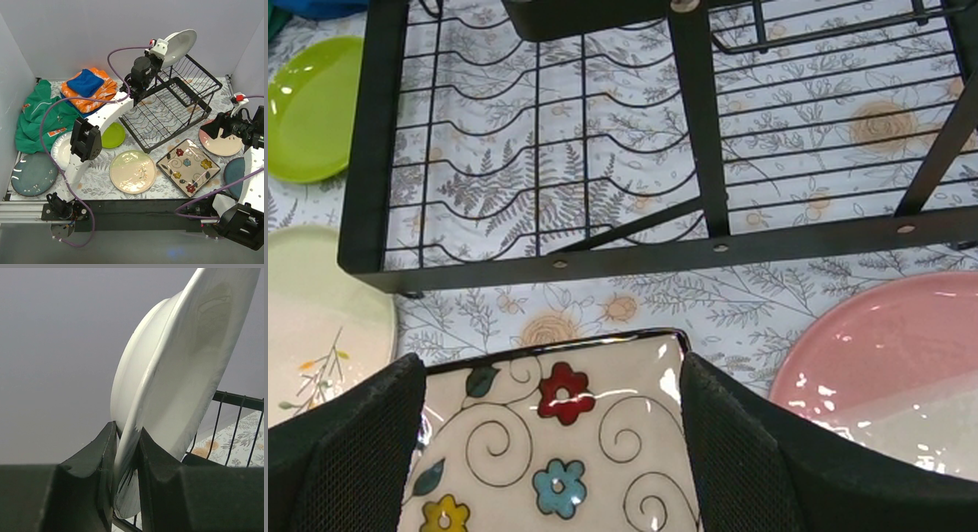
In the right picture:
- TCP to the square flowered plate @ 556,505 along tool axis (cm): 4.6
